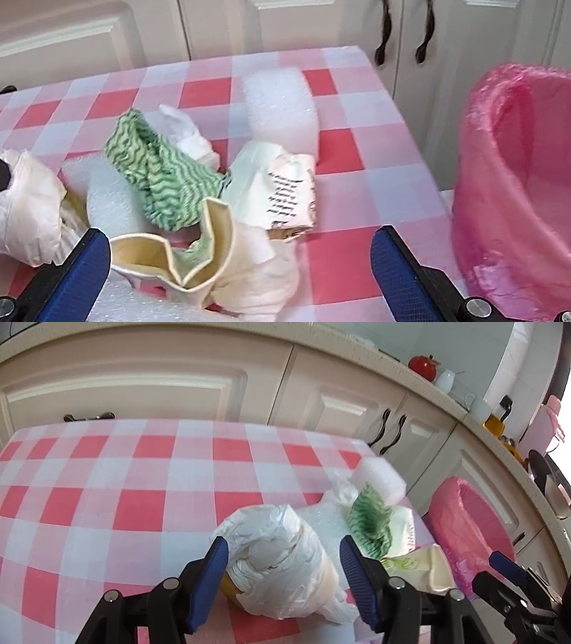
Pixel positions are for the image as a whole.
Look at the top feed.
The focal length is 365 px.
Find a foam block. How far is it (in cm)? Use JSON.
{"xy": [280, 108], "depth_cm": 26.1}
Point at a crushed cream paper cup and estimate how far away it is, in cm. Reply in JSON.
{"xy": [191, 256], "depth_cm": 15.9}
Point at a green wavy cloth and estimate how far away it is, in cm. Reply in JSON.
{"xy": [168, 173], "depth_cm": 22.0}
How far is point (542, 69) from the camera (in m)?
0.238
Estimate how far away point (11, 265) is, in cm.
24.5
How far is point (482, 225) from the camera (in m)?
0.188
